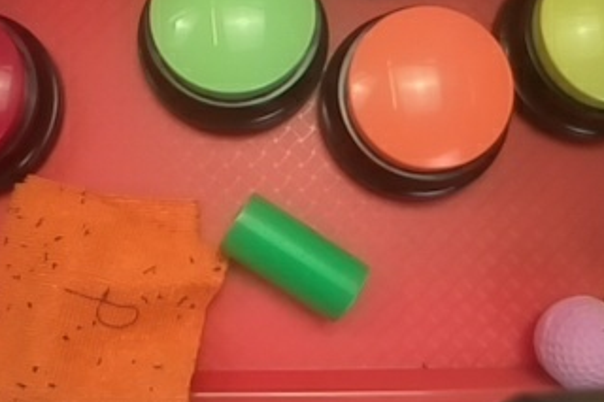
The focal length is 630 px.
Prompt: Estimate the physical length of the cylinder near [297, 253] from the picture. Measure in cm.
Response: 6.1cm

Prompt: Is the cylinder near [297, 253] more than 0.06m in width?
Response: no

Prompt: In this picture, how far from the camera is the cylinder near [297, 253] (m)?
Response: 0.262m

